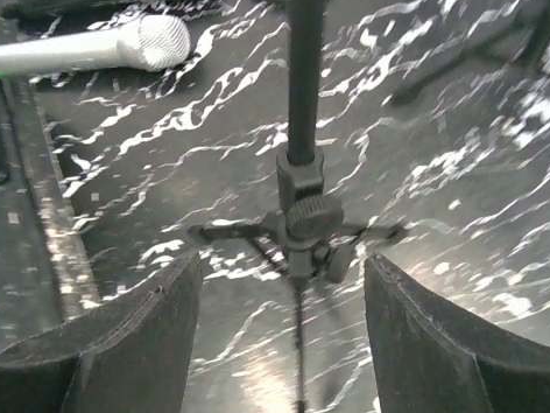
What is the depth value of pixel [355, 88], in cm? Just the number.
38.4
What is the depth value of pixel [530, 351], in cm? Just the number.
7.0
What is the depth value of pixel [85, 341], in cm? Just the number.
7.8
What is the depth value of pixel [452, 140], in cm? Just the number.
35.2
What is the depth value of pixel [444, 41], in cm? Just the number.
37.8
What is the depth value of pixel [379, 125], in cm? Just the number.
36.9
